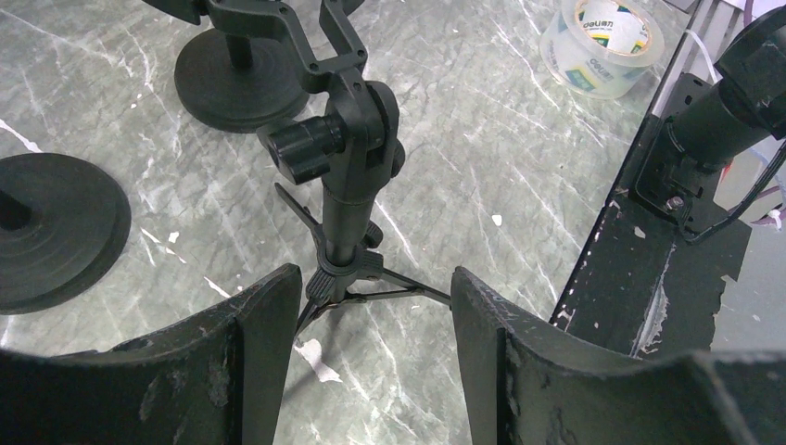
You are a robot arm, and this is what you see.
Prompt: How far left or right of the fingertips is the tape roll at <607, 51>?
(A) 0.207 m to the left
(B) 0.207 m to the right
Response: (B)

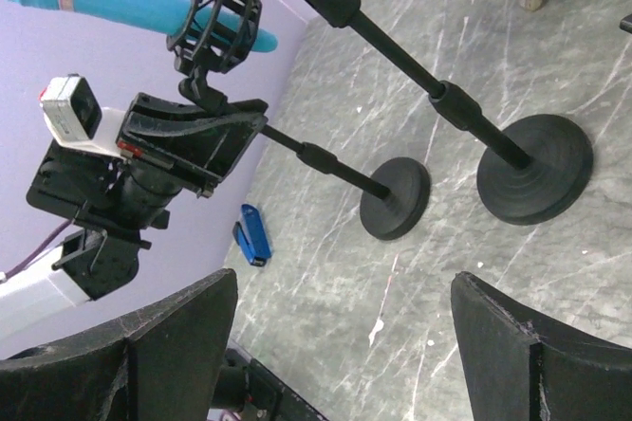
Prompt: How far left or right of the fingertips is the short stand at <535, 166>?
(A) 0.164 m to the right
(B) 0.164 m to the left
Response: (A)

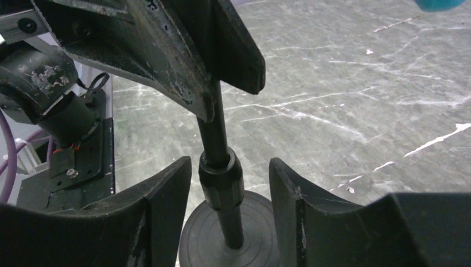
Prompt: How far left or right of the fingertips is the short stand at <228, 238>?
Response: 0.004 m to the left

